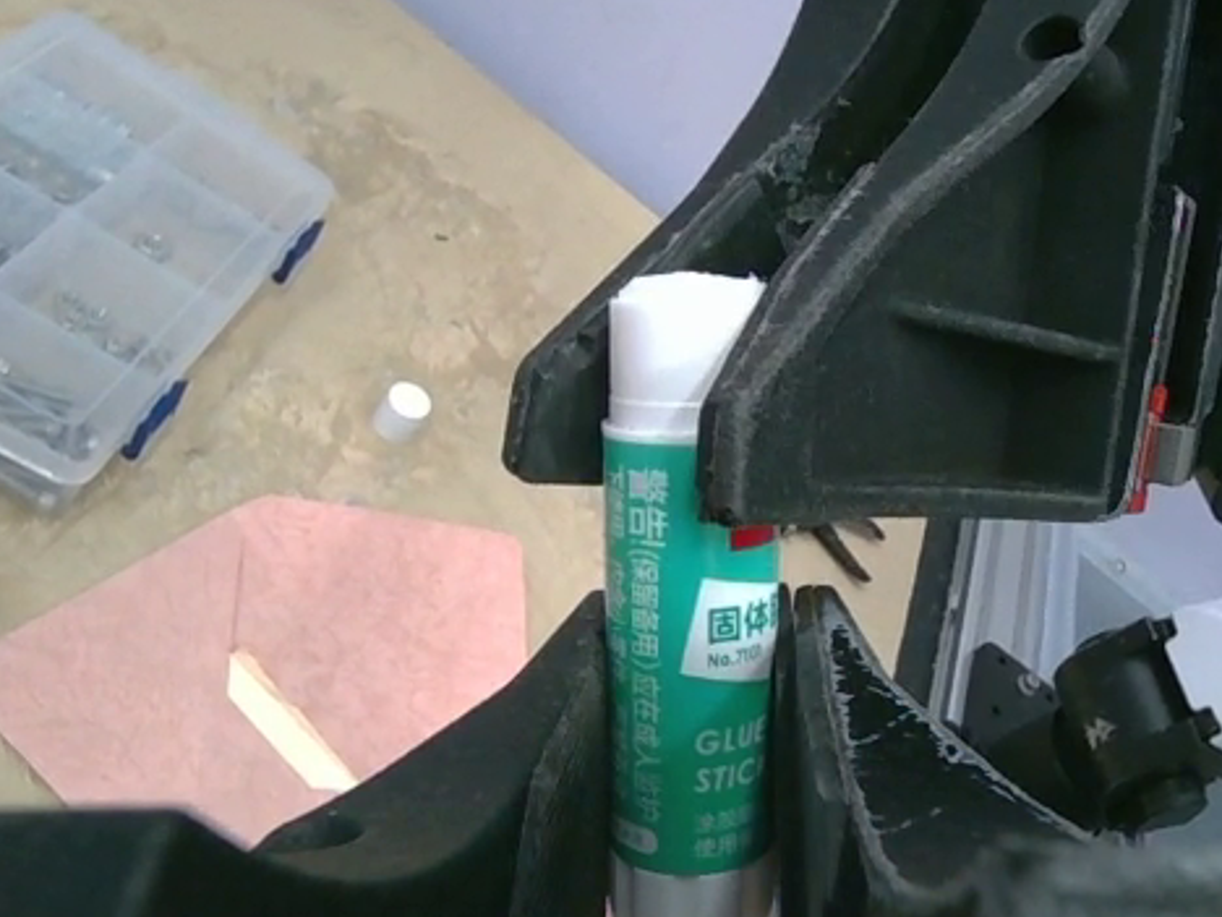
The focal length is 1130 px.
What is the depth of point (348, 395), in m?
0.512
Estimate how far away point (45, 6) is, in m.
0.533
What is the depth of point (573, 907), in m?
0.095
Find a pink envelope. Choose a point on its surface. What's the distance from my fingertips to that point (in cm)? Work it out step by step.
Where the fingertips would meet: at (719, 604), depth ≈ 14.8 cm
Pink envelope: at (366, 599), depth ≈ 45.7 cm
Forward = object depth - fingertip depth = 45.7 - 14.8 = 30.9 cm
Right of the fingertips ≈ -16.1 cm
Down from the fingertips ≈ 4.9 cm
Straight-line distance = √(forward² + right² + down²) = √(30.9² + (-16.1)² + 4.9²) = 35.2 cm
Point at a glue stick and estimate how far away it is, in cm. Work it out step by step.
Pixel: (690, 568)
Edge pixels: (609, 623), (776, 620)
Span in the image = √((776 - 609)² + (623 - 620)²) = 167 px
Actual span ≈ 1.8 cm
Distance = focal length · actual span / span in the image = 1130 · 1.8 / 167 = 12.2 cm
